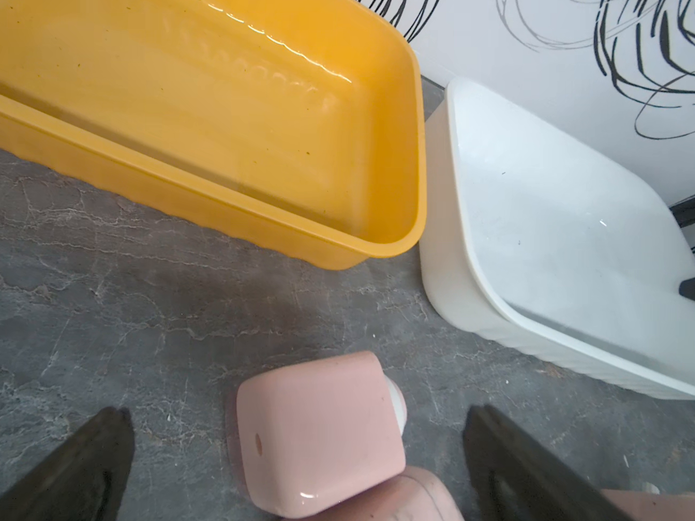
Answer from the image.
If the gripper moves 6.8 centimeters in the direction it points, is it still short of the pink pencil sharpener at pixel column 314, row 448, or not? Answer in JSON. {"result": false}
